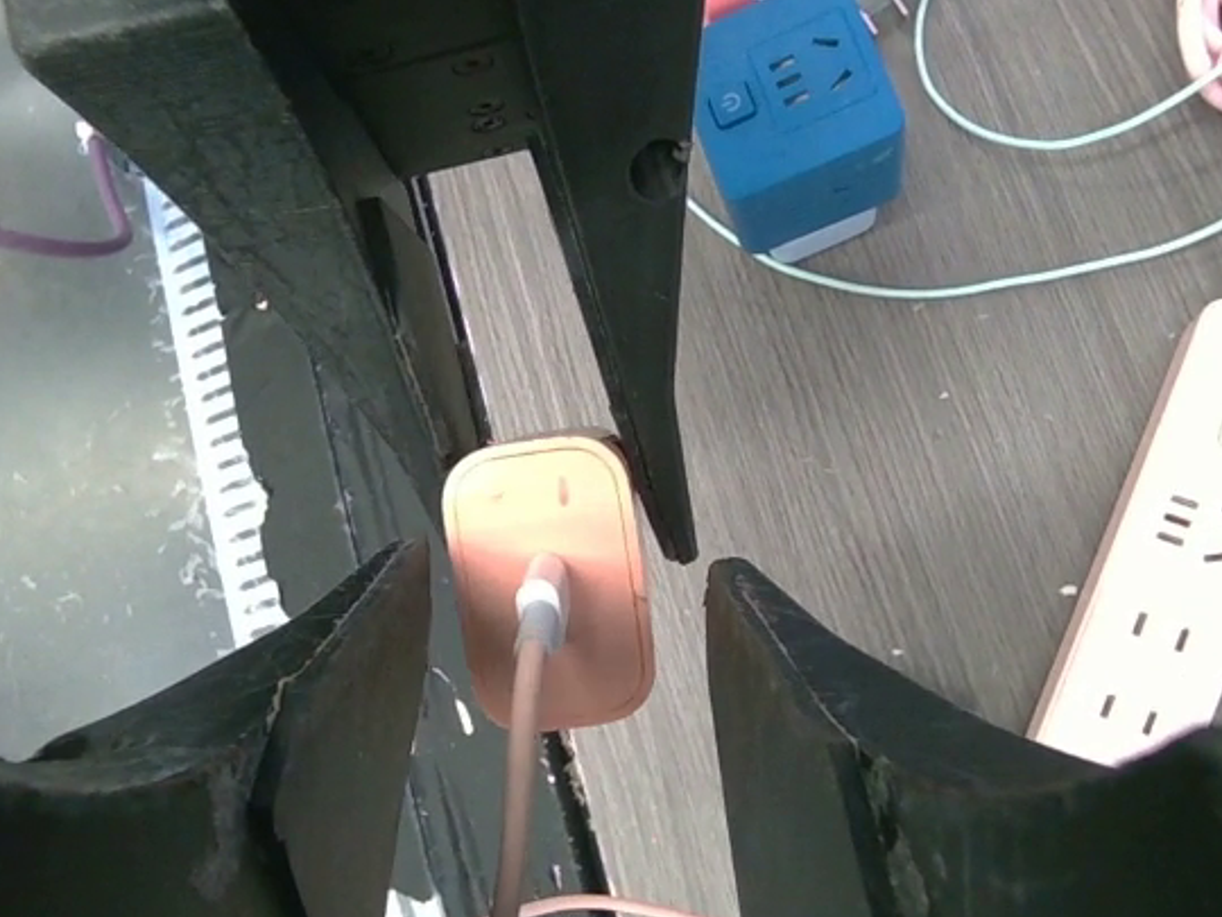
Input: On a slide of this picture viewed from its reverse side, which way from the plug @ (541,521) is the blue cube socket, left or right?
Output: left
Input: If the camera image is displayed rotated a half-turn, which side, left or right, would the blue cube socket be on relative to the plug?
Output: left
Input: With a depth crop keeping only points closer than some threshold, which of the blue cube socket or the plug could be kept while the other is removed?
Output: the plug
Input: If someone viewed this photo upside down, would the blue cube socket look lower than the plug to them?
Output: yes
